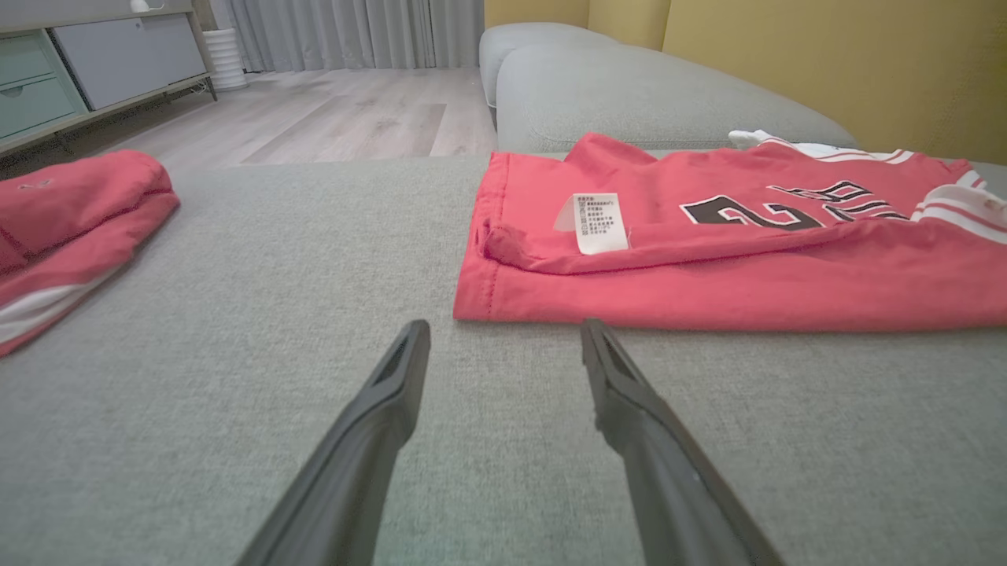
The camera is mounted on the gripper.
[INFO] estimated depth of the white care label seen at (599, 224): 201 mm
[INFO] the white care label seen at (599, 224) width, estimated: 25 mm
